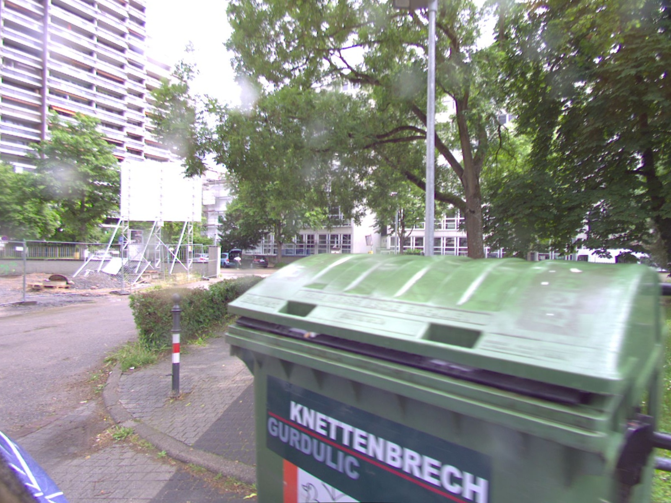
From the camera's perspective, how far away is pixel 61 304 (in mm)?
14763

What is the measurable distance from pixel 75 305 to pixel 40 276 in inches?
614

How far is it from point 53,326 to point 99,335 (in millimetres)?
2188

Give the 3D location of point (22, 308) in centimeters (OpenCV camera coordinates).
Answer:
(-1039, 172, 1305)

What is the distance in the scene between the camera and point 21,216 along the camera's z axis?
46.1 m

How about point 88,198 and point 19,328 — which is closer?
point 19,328

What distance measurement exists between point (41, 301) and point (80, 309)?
408cm

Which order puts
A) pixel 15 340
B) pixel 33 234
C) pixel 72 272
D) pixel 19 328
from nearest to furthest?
1. pixel 15 340
2. pixel 19 328
3. pixel 72 272
4. pixel 33 234

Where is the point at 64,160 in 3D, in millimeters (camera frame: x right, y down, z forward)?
(-21098, -6429, 30341)

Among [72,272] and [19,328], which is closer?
[19,328]

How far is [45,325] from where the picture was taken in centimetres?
981

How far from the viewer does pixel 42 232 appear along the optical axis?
5706 cm

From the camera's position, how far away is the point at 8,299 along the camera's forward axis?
16040mm

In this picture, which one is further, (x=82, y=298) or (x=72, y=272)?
(x=72, y=272)

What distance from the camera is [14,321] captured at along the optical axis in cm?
1051

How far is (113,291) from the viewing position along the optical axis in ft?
61.5

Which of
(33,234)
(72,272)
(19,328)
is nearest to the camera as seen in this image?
(19,328)

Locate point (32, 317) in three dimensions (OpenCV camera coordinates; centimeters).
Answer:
(-860, 171, 1113)

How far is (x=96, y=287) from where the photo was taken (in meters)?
18.4

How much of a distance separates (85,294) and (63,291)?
2.91 ft

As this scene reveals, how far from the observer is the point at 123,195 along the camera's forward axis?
98.2 feet

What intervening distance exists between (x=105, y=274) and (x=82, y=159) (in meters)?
14.4

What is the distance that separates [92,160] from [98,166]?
1.03 m
